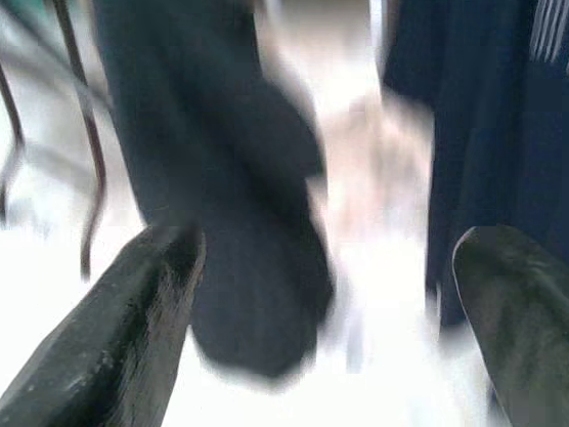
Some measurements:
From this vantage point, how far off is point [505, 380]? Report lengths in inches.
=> Around 3.0 in.
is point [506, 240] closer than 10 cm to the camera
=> Yes.
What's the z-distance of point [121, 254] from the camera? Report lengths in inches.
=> Around 3.2 in.
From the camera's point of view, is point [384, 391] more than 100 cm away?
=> No.
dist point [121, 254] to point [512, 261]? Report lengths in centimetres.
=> Around 7.7 cm.
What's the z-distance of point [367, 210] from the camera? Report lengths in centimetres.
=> Around 87.6 cm.
